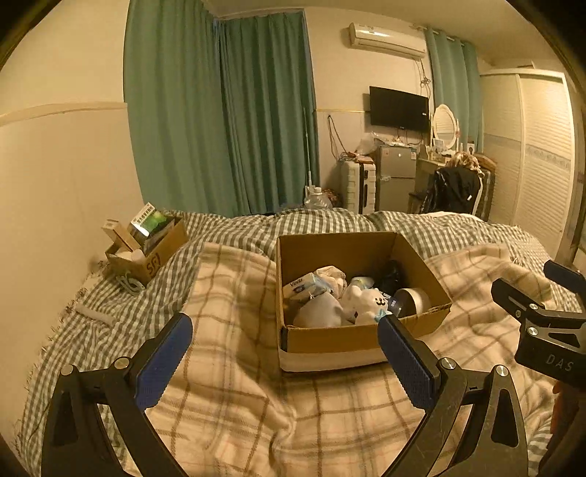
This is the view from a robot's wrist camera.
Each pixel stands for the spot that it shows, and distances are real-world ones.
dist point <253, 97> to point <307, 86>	0.56 m
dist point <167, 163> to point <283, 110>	1.51 m
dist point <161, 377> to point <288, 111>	2.47 m
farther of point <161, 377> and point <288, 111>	Point <288, 111>
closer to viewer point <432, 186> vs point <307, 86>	Point <432, 186>
